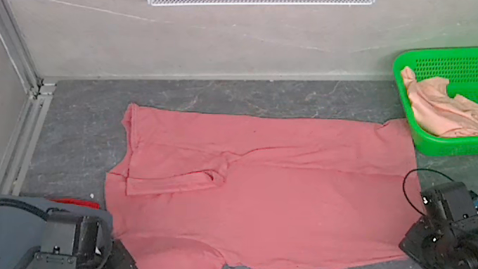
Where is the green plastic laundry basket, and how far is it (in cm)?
(456, 102), 113.3 cm
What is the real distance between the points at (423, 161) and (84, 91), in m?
0.788
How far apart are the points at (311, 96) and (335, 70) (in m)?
0.109
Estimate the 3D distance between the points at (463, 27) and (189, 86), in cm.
64.3
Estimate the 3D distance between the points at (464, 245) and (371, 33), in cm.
61.2
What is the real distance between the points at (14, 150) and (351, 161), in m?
0.755
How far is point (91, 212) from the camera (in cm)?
61.8
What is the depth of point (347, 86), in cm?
121.9
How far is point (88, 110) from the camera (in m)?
1.174
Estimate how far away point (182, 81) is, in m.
1.230
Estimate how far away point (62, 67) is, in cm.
125.2
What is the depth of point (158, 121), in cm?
114.1
